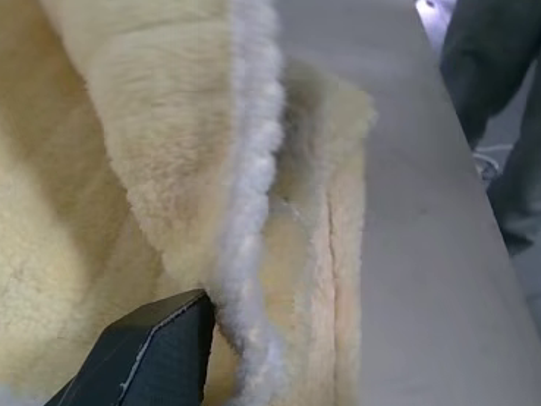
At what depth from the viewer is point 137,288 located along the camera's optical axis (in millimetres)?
123

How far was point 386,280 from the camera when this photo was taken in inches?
6.60

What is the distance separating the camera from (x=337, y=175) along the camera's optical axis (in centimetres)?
19.5

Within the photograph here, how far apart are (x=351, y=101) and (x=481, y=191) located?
0.061 meters

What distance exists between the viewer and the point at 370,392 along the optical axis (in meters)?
0.136

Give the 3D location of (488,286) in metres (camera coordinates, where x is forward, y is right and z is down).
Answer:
(0.179, 0.071, 0.027)

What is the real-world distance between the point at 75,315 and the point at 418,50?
240mm

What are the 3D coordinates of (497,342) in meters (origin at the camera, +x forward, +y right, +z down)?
(0.162, 0.067, 0.041)

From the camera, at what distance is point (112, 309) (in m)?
0.117

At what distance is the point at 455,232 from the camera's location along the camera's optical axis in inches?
7.68

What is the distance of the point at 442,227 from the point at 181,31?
118 millimetres

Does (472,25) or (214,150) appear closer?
(214,150)

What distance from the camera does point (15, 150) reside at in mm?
140

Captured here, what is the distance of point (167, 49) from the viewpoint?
112mm

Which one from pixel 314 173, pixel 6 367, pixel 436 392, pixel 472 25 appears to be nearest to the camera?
pixel 6 367

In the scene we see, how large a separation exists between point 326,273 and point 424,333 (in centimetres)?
3.3

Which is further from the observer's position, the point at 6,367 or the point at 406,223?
the point at 406,223

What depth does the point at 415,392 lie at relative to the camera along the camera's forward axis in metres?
0.141

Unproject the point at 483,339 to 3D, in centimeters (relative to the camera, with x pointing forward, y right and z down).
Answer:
(16.1, 6.2, 4.0)

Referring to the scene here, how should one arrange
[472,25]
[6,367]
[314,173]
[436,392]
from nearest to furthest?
[6,367], [436,392], [314,173], [472,25]

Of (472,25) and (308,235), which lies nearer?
(308,235)

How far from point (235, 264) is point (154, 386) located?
31 mm

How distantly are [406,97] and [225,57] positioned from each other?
0.164 m
